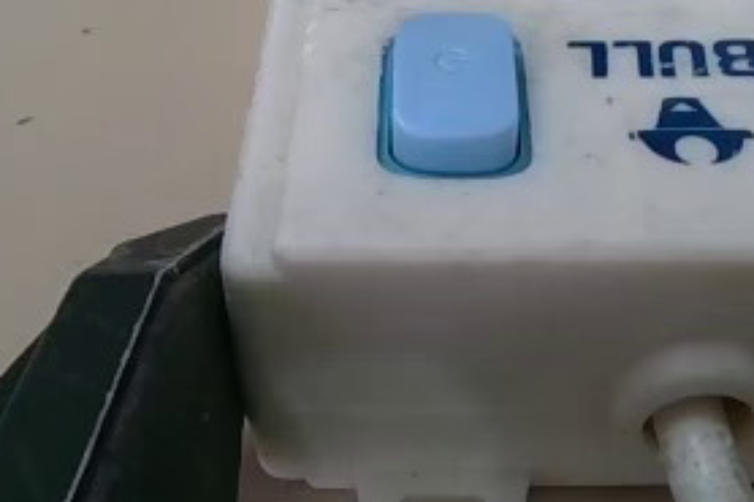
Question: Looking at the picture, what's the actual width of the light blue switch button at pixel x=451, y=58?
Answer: 0.4 inches

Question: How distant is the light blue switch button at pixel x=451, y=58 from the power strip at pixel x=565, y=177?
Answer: 0.6 inches

